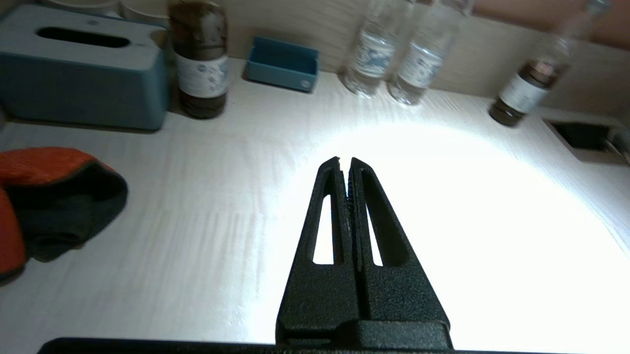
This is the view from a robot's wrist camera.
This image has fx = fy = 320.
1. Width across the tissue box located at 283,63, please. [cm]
approximately 7.2 cm
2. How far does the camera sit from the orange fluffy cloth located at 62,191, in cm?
approximately 28.6 cm
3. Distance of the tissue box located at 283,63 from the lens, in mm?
approximately 535 mm
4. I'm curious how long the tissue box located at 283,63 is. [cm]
approximately 11.5 cm
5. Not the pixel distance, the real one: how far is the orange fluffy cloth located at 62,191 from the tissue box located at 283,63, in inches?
approximately 14.5 in
